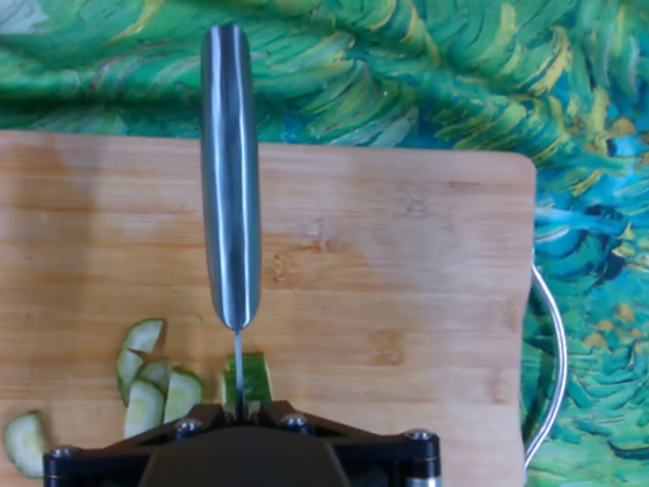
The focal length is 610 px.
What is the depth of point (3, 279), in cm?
32.1
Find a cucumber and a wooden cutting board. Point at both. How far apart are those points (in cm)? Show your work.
Cucumber: at (23, 434), depth ≈ 32.1 cm
Wooden cutting board: at (54, 256), depth ≈ 32.3 cm
Gap across the image ≈ 9.5 cm
Depth gap = 32.3 − 32.1 = 0.2 cm
Distance = √(gap across the image² + depth gap²) = √(9.5² + 0.2²) = 9.5 cm
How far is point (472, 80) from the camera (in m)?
0.35
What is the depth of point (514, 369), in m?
0.34
